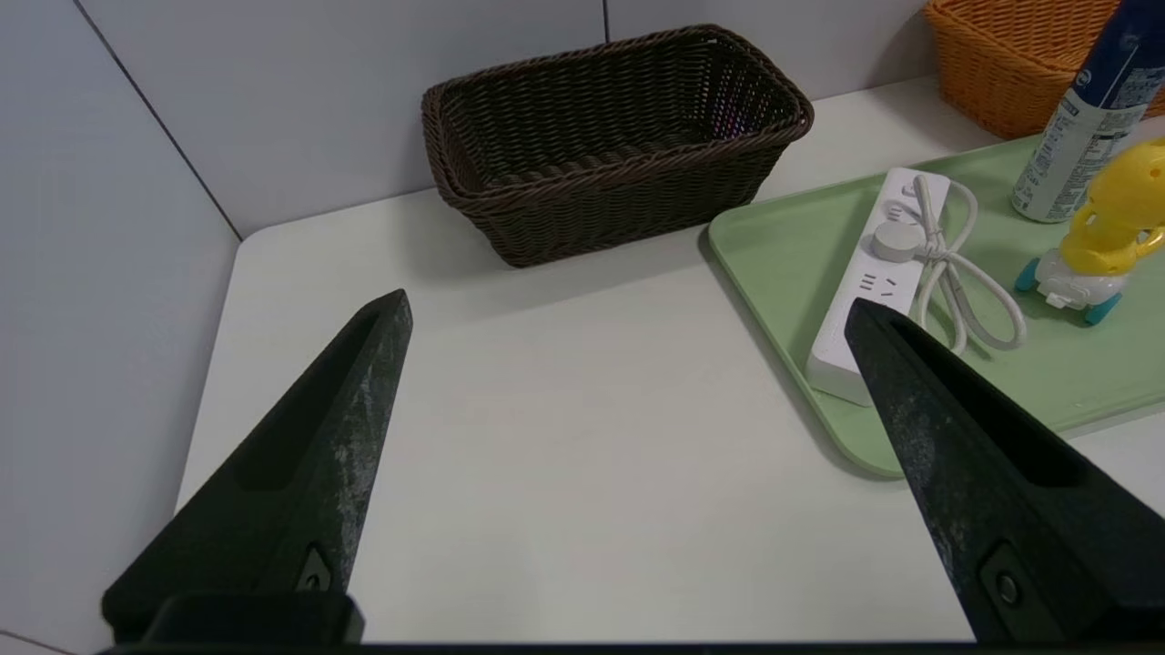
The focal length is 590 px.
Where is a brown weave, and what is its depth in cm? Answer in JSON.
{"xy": [601, 144], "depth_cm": 59.5}
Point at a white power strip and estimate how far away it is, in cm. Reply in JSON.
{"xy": [879, 280], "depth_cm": 41.0}
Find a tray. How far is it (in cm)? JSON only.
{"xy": [1081, 376], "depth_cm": 37.7}
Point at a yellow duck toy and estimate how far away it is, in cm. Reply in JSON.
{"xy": [1078, 274], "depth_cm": 39.0}
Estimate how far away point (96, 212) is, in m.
0.402
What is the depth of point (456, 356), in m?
0.454
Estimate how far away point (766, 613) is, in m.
0.307
